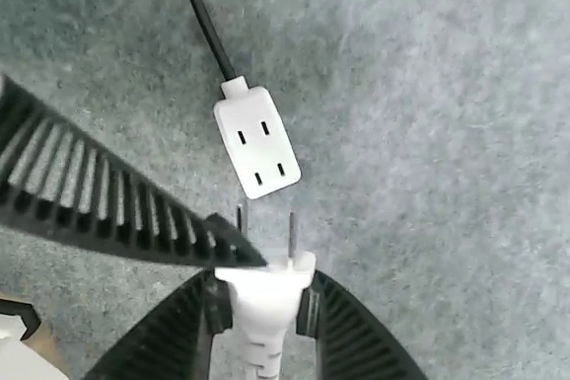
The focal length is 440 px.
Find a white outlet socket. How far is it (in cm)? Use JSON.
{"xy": [255, 145], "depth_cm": 21.4}
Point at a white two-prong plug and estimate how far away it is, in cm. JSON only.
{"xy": [259, 315], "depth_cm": 11.4}
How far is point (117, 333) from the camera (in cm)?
25.6
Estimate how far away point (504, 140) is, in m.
0.251
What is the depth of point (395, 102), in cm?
23.6
